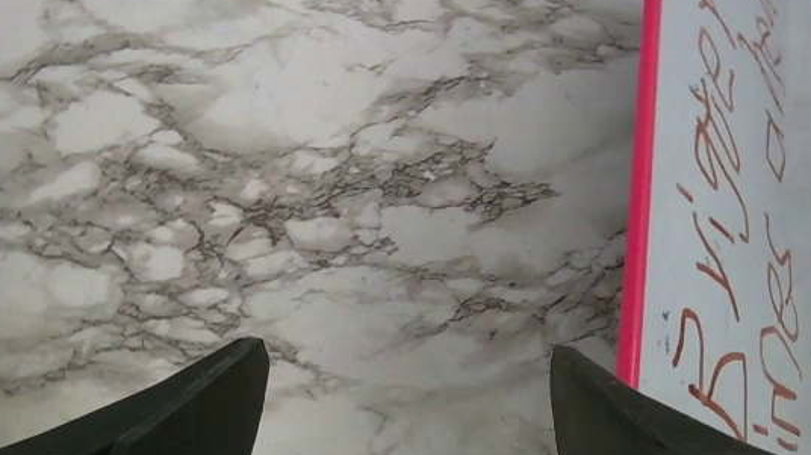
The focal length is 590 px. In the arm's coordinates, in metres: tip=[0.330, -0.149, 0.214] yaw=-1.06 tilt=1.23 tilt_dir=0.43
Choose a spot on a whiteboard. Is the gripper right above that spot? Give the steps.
Whiteboard: at (743, 328)
Going straight down, the gripper lands at: (334, 438)
Gap right in the image ≈ 0.157 m
Gap up in the image ≈ 0.034 m
Image right, in the arm's axes = (cos(yaw), sin(yaw)) = (cos(-1.06), sin(-1.06)) = (0.489, -0.872)
Image up, in the arm's axes = (-sin(yaw), cos(yaw)) = (0.872, 0.489)
Move = gap right × image right + gap up × image up = 0.157 × (0.489, -0.872) + 0.034 × (0.872, 0.489) = (0.106, -0.120) m
New position = tip + move = (0.330, -0.149) + (0.106, -0.120) = (0.436, -0.269) m
Length of the move = √(0.106² + (-0.120)²) = 0.160 m
Lined up (within 0.02 m)? 0.160 ≥ 0.02, so no
